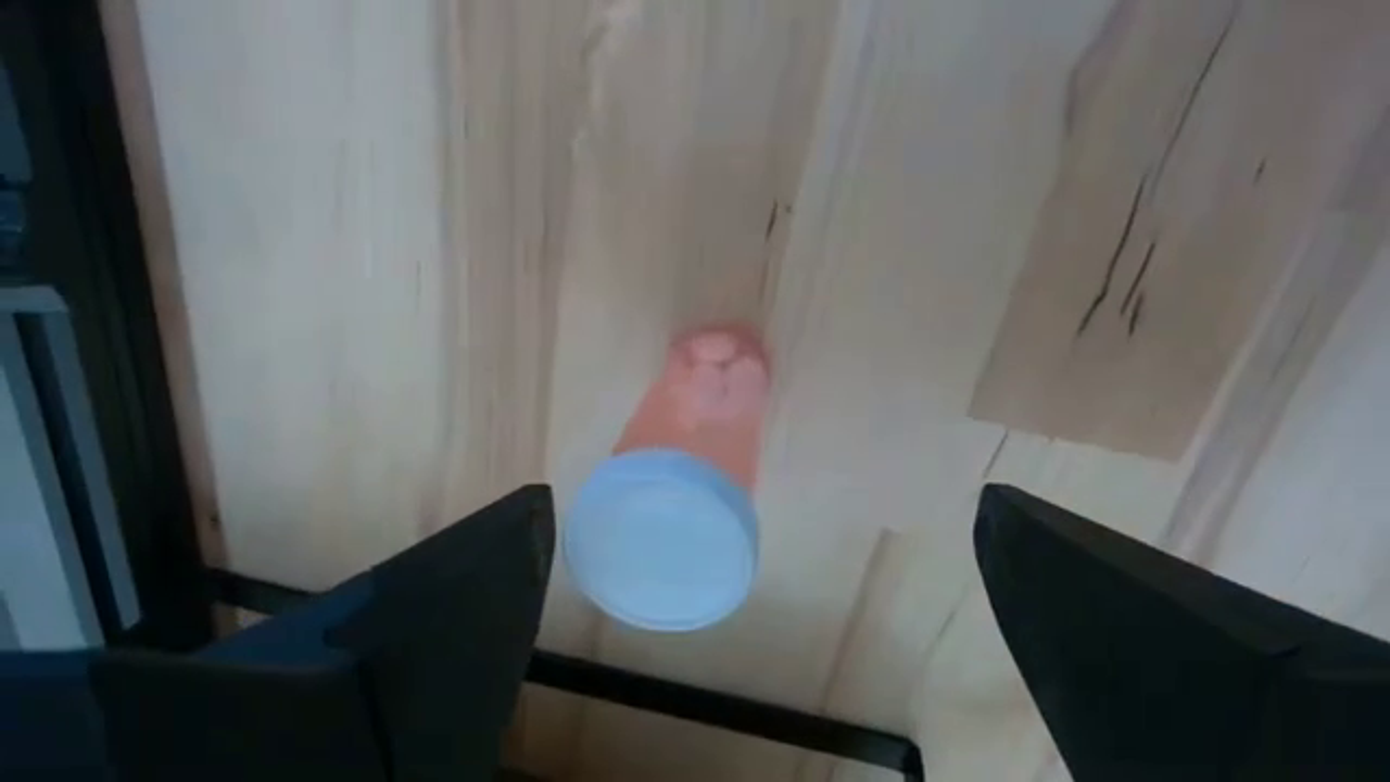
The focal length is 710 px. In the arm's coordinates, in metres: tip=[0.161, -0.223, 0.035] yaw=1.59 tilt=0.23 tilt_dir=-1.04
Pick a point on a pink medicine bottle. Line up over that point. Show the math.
Pink medicine bottle: at (663, 533)
Where the gripper would land: (757, 513)
Error right in the picture ~ -0.011 m
Error up in the picture ~ 0.007 m (measured in the arm's xy plane; from this camera angle, the point appears below the landing spot)
Picture right, in the arm's axes = (cos(yaw), sin(yaw)) = (cos(1.59), sin(1.59)) = (-0.019, 1.000)
Picture up, in the arm's axes = (-sin(yaw), cos(yaw)) = (-1.000, -0.019)
Move = error right * picture right + error up * picture up = -0.011 * (-0.019, 1.000) + 0.007 * (-1.000, -0.019) = (-0.007, -0.011) m
Target = tip + move = (0.161, -0.223) + (-0.007, -0.011) = (0.154, -0.234) m
Length of the move = sqrt((-0.007)**2 + (-0.011)**2) = 0.013 m
Lined up already (within 0.02 m)? 0.013 < 0.02, so yes
